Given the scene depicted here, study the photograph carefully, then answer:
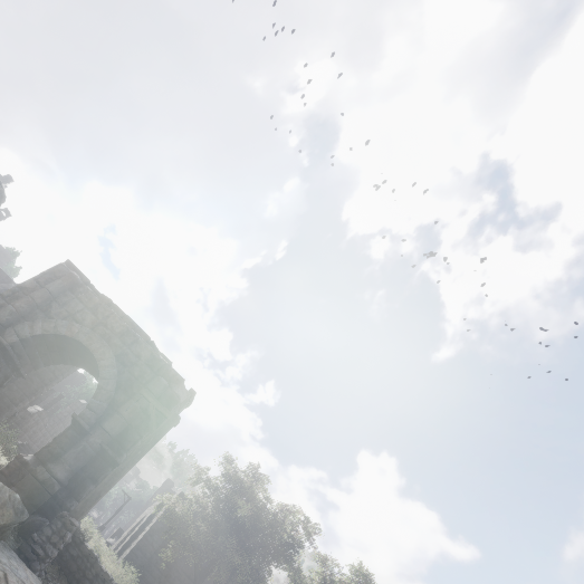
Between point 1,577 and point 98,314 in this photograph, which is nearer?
point 1,577

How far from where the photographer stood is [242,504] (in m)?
16.7

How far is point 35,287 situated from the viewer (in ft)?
42.9

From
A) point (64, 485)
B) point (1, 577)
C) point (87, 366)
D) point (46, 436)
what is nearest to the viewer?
point (1, 577)

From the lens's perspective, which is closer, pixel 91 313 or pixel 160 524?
pixel 91 313

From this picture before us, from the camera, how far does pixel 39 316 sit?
12.5m

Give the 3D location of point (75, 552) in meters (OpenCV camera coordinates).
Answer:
(-6.27, 7.51, 9.42)

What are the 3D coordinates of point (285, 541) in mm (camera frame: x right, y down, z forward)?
(-447, 12845, 17673)

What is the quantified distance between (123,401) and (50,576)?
16.5 feet

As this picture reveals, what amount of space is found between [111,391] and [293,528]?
1205cm

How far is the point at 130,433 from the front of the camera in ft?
37.7

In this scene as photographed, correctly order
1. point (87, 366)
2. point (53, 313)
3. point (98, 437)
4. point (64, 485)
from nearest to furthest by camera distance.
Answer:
point (64, 485) → point (98, 437) → point (53, 313) → point (87, 366)

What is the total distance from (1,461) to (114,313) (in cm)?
609

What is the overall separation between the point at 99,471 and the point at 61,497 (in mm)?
1166

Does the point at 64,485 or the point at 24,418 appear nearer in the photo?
the point at 64,485

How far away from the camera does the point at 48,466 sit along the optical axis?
32.4 ft

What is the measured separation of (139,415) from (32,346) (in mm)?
4889

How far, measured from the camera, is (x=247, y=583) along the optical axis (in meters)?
17.2

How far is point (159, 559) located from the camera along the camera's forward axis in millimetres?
22616

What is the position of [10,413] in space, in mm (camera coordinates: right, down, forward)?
(-16747, 7254, 19548)

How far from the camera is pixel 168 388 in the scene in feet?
42.2

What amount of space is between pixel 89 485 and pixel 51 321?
598 centimetres

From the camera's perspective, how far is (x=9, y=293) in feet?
41.3
